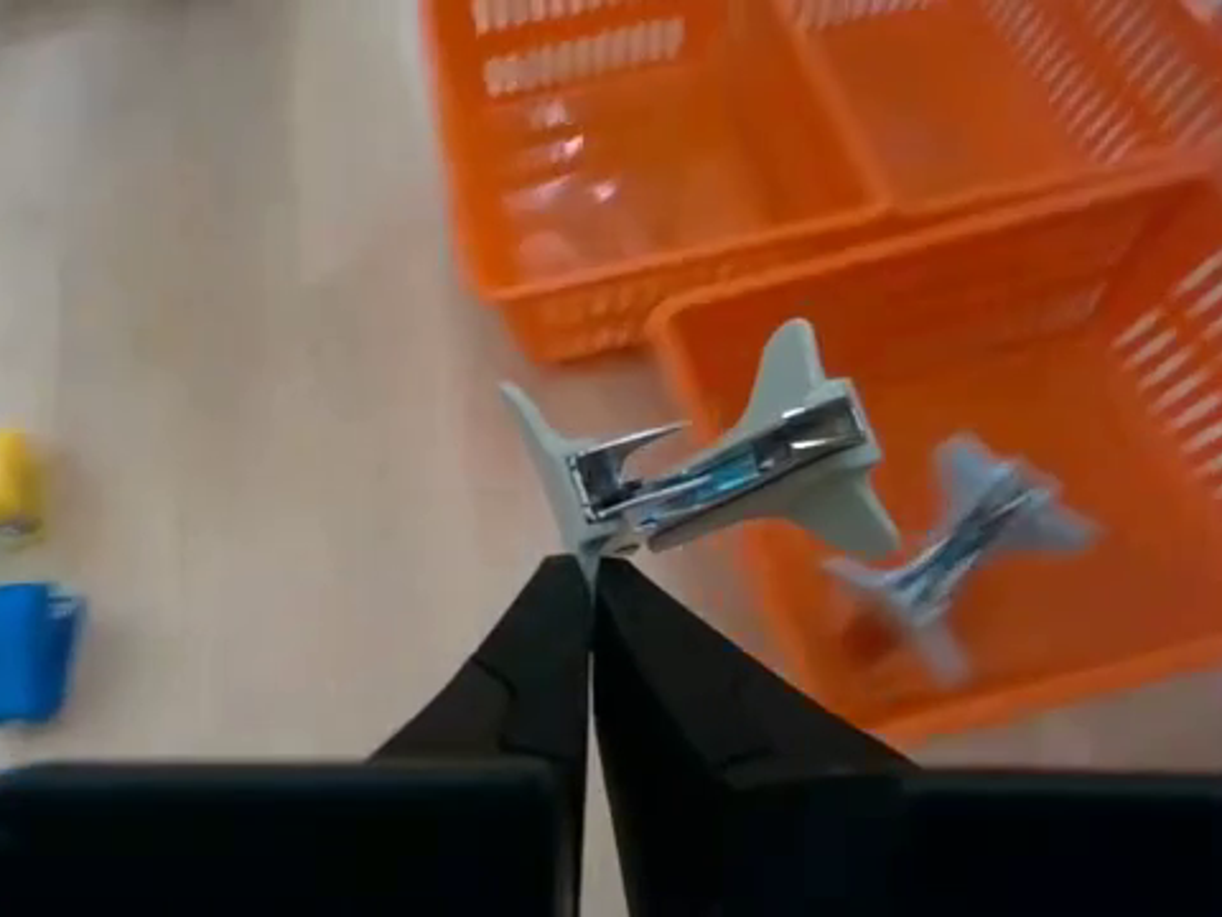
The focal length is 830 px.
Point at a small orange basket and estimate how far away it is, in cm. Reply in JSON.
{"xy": [1093, 329], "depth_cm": 24.1}
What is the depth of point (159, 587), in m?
0.251
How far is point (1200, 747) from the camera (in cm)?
19.8
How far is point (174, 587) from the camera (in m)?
0.251
